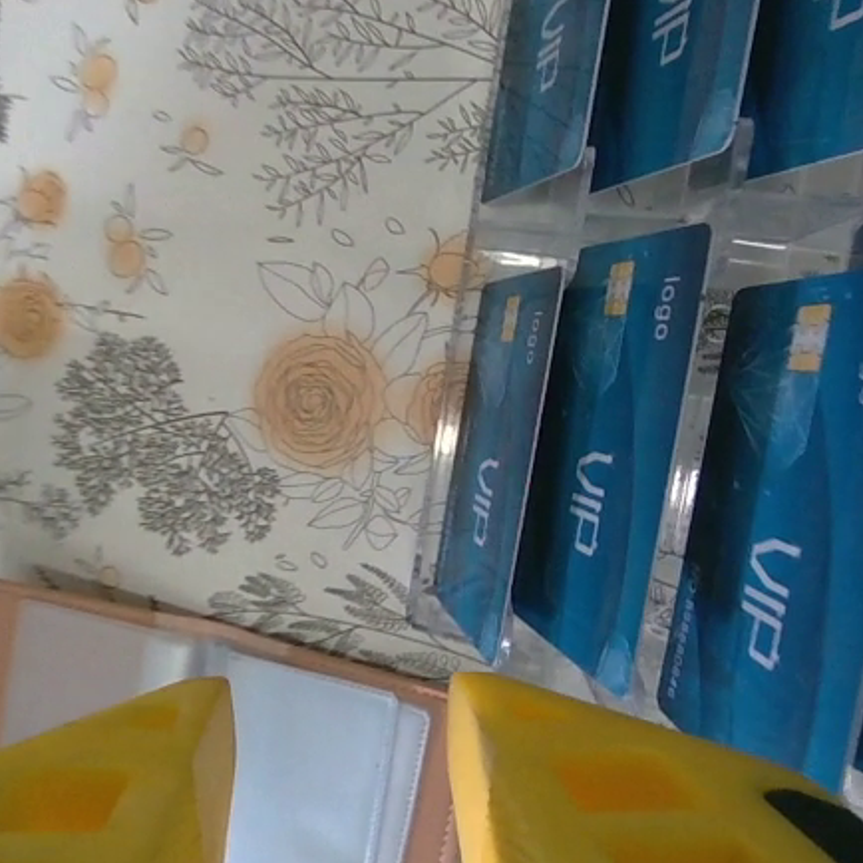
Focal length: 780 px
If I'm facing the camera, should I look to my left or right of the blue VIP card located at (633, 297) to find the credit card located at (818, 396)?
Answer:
Left.
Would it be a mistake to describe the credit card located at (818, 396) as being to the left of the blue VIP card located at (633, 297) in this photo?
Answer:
Yes.
